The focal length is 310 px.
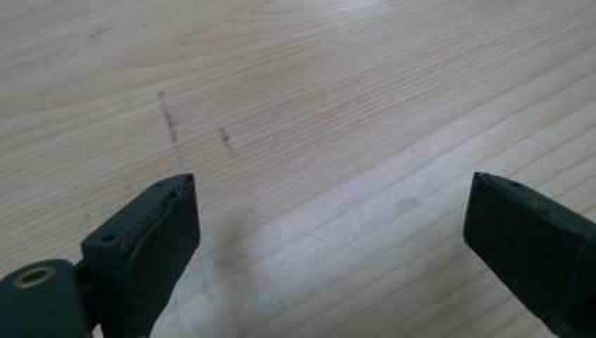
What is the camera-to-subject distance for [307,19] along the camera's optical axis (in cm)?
15.6

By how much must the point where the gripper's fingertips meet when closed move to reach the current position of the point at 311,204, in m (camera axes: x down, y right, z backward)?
(0.006, -0.004, -0.006)

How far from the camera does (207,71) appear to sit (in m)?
0.15

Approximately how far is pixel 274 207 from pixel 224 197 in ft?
0.07

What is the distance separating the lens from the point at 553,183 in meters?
0.12

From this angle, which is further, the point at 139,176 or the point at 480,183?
the point at 139,176

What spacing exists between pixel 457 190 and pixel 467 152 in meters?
0.02

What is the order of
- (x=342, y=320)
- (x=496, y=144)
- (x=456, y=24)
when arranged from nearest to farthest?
(x=342, y=320) < (x=496, y=144) < (x=456, y=24)

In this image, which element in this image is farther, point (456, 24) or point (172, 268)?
point (456, 24)

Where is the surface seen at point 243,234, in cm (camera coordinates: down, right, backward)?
(2.5, -2.1, -11.7)

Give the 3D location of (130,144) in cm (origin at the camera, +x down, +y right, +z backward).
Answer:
(-1.1, -7.5, -13.5)

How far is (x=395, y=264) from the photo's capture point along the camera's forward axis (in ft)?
0.36

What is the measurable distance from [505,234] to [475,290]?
3.8 cm

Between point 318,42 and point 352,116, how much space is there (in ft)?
0.15

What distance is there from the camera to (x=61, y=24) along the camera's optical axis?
0.17 m

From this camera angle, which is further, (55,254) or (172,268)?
(55,254)

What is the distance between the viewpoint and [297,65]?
0.479 ft

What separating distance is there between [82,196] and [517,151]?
0.18 metres

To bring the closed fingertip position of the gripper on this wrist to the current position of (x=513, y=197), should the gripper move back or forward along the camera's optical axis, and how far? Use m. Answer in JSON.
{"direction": "back", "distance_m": 0.040}

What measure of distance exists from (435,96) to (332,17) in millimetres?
66

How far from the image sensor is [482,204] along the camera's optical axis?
0.278 feet

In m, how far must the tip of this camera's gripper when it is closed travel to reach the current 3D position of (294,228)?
0.02

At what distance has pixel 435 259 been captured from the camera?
109 mm

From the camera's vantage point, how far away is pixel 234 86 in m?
0.14

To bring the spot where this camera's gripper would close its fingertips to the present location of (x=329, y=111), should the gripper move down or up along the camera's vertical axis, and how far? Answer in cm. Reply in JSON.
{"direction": "up", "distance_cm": 3.3}

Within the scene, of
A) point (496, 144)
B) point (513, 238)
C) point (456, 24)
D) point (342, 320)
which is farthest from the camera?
point (456, 24)

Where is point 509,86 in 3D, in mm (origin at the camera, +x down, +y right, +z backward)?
(-36, 93, -133)
